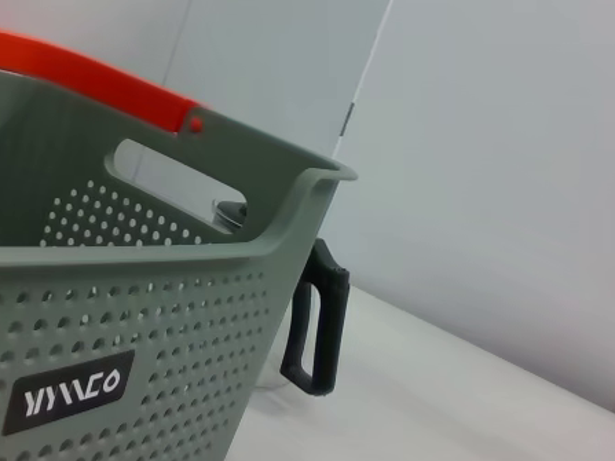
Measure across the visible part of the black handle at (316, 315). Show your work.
True span ≈ 10.3 cm
Opposite edges: (305, 392), (327, 250)
Apparent span = √((327 − 305)² + (392 − 250)²) = 144 px
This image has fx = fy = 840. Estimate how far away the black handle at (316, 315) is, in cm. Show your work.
Depth = focal length × true span ÷ apparent span = 840 × 10.3 ÷ 144 = 60.1 cm
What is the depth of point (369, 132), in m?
1.02
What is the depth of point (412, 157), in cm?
99.5
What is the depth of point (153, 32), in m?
0.66
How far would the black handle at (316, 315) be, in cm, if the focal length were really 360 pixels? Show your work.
Depth = focal length × true span ÷ apparent span = 360 × 10.3 ÷ 144 = 25.8 cm
